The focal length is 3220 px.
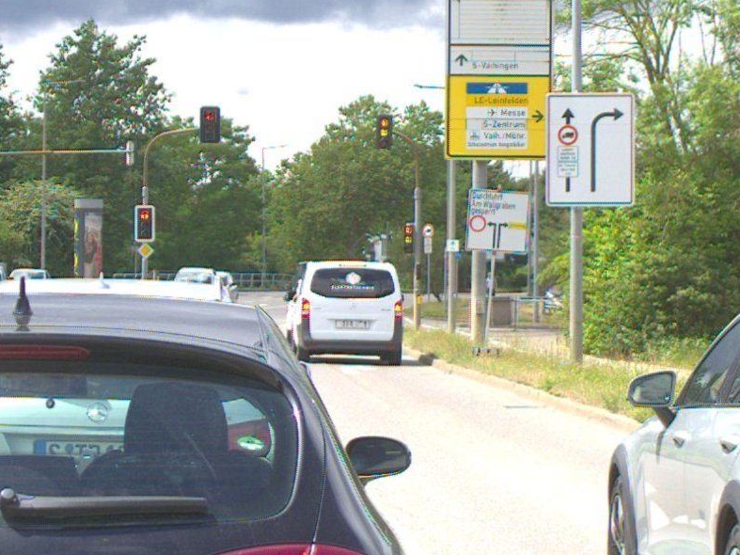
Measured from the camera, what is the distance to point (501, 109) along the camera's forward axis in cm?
6770

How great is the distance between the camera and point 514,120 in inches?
2665

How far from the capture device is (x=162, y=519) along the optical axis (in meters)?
6.67

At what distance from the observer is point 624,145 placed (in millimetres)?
46464

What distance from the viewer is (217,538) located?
6.18 m

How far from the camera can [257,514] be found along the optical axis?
6.51m

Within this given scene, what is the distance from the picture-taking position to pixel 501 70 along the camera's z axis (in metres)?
67.7

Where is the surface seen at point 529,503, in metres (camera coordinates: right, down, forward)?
(1.06, 1.51, 21.64)

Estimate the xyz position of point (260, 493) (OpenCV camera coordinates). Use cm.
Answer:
(-23, 45, 673)

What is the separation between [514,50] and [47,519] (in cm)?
6135

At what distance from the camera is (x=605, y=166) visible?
46475mm

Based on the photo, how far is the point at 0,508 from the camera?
664 cm

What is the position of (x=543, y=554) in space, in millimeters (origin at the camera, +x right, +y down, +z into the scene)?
(952, 1517, 17840)
